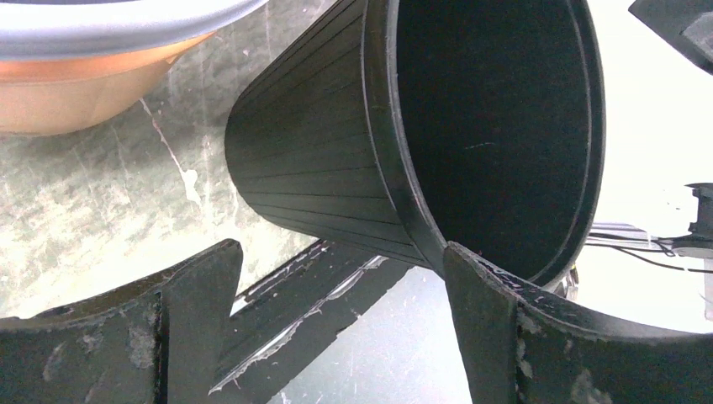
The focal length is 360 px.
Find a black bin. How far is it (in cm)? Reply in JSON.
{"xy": [414, 132], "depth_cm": 38.2}
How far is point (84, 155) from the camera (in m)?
0.30
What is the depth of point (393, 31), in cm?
14.9
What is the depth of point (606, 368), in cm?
5.2
